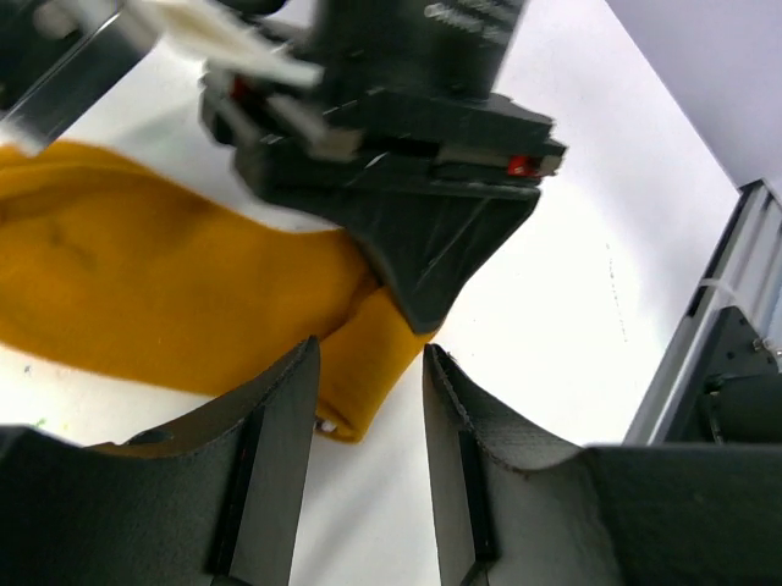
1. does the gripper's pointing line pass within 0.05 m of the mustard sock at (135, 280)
no
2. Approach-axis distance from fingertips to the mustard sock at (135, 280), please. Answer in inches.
Approx. 1.5 in.
